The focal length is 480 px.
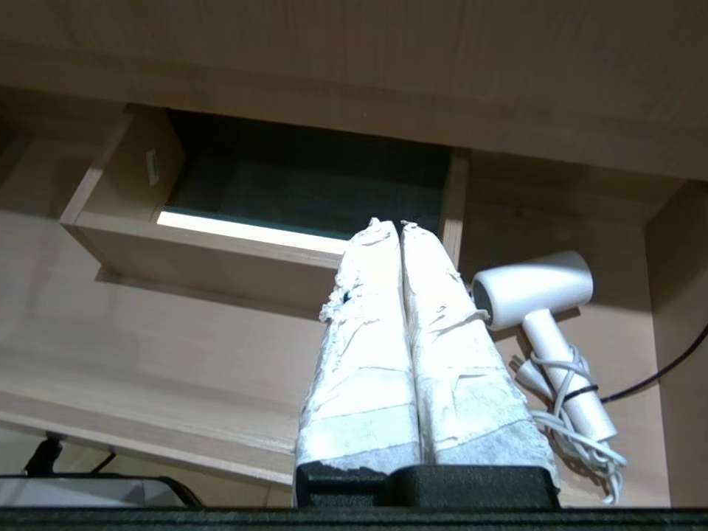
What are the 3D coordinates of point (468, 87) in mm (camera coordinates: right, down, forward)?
(95, -148, 393)

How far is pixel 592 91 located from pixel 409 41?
15.1cm

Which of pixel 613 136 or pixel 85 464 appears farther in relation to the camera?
pixel 85 464

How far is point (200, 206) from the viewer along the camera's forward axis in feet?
2.121

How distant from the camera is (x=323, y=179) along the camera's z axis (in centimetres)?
66.6

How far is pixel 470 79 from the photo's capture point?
0.386m

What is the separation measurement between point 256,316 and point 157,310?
0.379 ft

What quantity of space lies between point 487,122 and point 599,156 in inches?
4.41

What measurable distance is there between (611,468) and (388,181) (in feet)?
1.387

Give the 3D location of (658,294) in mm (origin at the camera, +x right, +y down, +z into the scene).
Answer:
(347, 33, 538)

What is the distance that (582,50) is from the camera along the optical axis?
0.347 metres

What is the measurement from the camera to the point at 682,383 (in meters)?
0.470

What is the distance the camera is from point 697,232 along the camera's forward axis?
1.599 feet

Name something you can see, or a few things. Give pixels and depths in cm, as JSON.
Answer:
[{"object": "open drawer", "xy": [192, 346], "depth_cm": 52.9}]

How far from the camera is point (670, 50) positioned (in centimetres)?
33.4

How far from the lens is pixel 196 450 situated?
0.307 metres

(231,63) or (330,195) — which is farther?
(330,195)

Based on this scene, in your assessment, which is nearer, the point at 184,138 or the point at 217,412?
the point at 217,412
